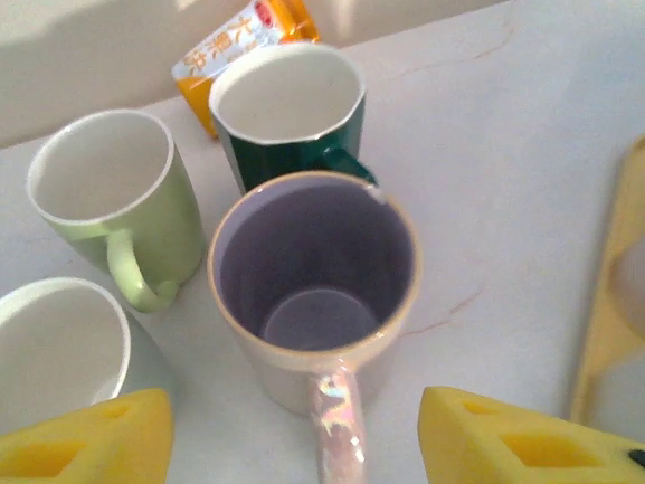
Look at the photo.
For someone facing the camera, would it be right to tell them the light green mug at column 113, row 197 is on their left compared to the lilac-lined mug at column 313, row 281?
Answer:
No
To have a horizontal scan of the image reach the lilac-lined mug at column 313, row 281 before the white-lined mug at column 30, row 358, should it begin at the right or left edge?
Answer:
Right
Do you disagree or agree: the gripper isn't to the right of the light green mug at column 113, row 197 in the wrist camera image.
Answer:
Disagree
Camera's view: is leftward or rightward the way to push the white-lined mug at column 30, row 358 so it ends up touching the orange packet at column 243, row 35?
Answer:
Rightward
Suppose the picture is drawn on a screen starting at its top row. Which shows up first, the lilac-lined mug at column 313, row 281 or the light green mug at column 113, row 197?
Answer:
The light green mug
